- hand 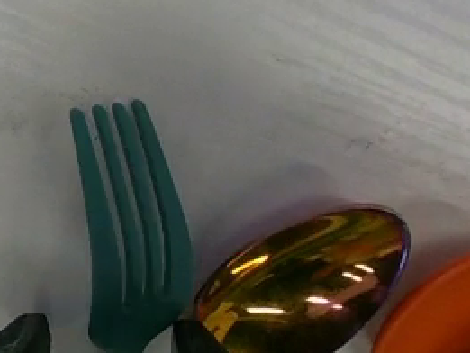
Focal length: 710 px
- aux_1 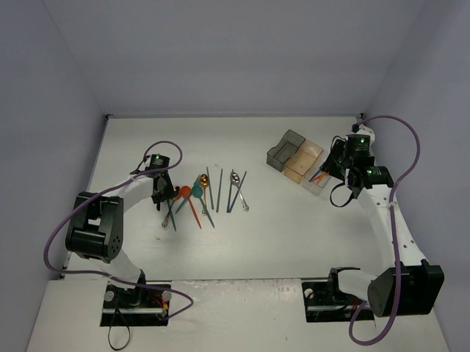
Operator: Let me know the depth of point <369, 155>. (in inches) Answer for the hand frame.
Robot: 5.8 inches
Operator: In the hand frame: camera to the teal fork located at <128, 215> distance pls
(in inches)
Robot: 5.3 inches
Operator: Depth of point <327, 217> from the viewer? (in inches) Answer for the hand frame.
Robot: 5.3 inches
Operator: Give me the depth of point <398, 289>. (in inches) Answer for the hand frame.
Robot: 6.2 inches
